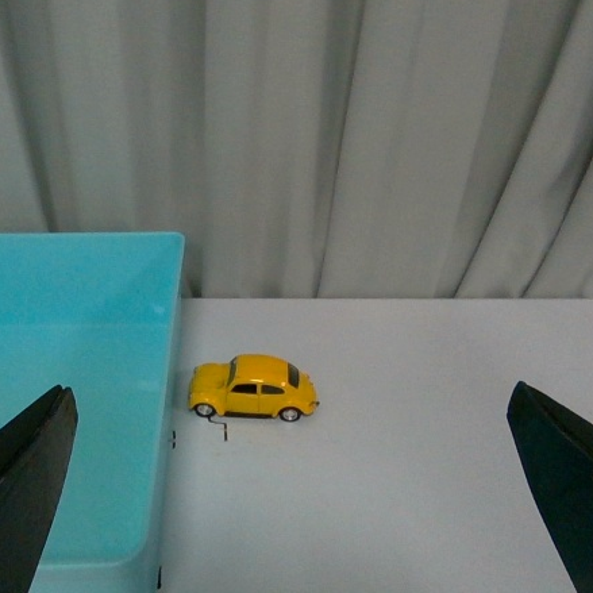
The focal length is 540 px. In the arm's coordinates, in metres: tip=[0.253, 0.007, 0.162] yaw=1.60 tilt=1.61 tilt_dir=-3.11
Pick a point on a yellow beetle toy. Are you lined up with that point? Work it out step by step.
Yellow beetle toy: pixel (254, 388)
Going straight down, the gripper lands: below the picture
Offset right in the picture ≈ 0.013 m
Offset up in the picture ≈ 0.260 m
Picture right, in the arm's axes = (cos(yaw), sin(yaw)) = (cos(1.60), sin(1.60)) = (-0.029, 1.000)
Picture up, in the arm's axes = (-sin(yaw), cos(yaw)) = (-1.000, -0.029)
Move = offset right · picture right + offset up · picture up = 0.013 · (-0.029, 1.000) + 0.260 · (-1.000, -0.029) = (-0.260, 0.005) m
Goal = tip + move = (0.253, 0.007) + (-0.260, 0.005) = (-0.007, 0.012) m
Length of the move = √((-0.260)² + 0.005²) = 0.260 m
Lined up (within 0.02 m)? 0.260 ≥ 0.02, so no
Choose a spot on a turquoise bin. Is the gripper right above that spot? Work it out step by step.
Turquoise bin: pixel (46, 246)
Going straight down, the gripper lands: below the picture
Offset right in the picture ≈ -0.181 m
Offset up in the picture ≈ 0.379 m
Picture right, in the arm's axes = (cos(yaw), sin(yaw)) = (cos(1.60), sin(1.60)) = (-0.029, 1.000)
Picture up, in the arm's axes = (-sin(yaw), cos(yaw)) = (-1.000, -0.029)
Move = offset right · picture right + offset up · picture up = -0.181 · (-0.029, 1.000) + 0.379 · (-1.000, -0.029) = (-0.374, -0.192) m
Goal = tip + move = (0.253, 0.007) + (-0.374, -0.192) = (-0.121, -0.185) m
Length of the move = √((-0.374)² + (-0.192)²) = 0.420 m
Lined up (within 0.02 m)? 0.420 ≥ 0.02, so no
